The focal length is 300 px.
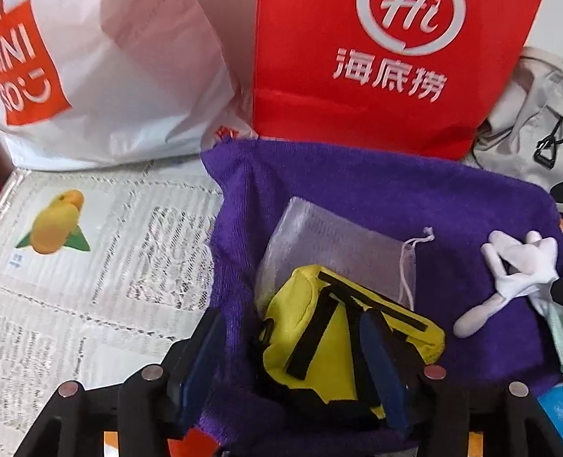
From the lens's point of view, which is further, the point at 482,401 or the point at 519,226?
the point at 519,226

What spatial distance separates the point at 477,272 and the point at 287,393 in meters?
0.19

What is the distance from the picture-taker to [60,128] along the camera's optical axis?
0.17 m

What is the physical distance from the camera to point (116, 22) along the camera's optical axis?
119 millimetres

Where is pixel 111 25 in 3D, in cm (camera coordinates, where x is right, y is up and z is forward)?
(-9.5, 11.3, 11.8)

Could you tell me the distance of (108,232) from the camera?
20.4cm

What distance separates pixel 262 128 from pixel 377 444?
0.27m

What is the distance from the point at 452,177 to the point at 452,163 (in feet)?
0.04

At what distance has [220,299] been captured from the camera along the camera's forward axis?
0.485ft

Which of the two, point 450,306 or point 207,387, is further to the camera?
point 450,306

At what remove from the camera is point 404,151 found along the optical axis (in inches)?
10.66

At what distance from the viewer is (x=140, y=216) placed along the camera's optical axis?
21.5cm

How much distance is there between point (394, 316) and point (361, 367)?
0.04 meters

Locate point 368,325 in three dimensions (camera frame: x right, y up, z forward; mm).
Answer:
(31, -35, 101)

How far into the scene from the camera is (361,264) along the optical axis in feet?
0.65

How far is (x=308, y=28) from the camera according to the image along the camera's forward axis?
191 mm

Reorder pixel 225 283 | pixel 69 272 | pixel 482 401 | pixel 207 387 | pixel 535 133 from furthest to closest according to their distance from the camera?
1. pixel 535 133
2. pixel 69 272
3. pixel 225 283
4. pixel 207 387
5. pixel 482 401
